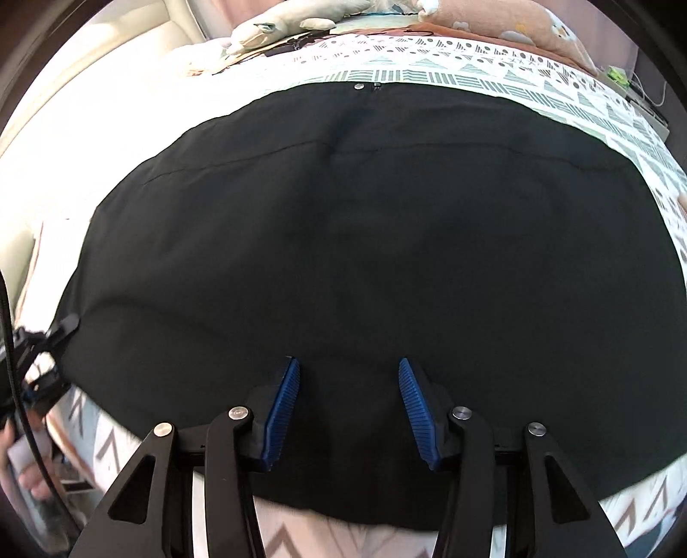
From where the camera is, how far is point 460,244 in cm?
13.7

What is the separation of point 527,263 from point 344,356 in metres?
0.116

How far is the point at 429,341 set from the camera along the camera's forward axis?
0.397 feet

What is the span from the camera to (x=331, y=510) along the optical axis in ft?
0.331

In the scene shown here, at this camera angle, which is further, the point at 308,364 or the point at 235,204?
the point at 235,204

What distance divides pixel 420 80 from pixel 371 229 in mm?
307

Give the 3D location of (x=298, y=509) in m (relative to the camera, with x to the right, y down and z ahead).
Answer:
(-0.026, 0.112, 0.103)

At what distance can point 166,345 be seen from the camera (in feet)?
0.480

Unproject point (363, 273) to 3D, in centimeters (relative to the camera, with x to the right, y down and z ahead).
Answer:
(0.8, -1.2, 14.2)

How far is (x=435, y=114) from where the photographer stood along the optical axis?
0.198m

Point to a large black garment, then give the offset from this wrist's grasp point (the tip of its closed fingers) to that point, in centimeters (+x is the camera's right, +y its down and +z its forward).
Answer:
(365, 257), offset (0.9, -5.7, 1.5)

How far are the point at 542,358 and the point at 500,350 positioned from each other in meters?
0.026

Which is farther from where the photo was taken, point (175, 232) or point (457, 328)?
point (175, 232)

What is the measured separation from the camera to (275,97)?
0.239m

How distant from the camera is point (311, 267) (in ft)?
0.486

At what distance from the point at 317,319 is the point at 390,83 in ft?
0.968

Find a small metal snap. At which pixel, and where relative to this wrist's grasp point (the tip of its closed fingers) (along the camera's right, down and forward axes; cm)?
(358, 86), offset (1.2, -27.9, 10.8)

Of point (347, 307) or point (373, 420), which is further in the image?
point (347, 307)

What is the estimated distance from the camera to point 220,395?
0.421ft
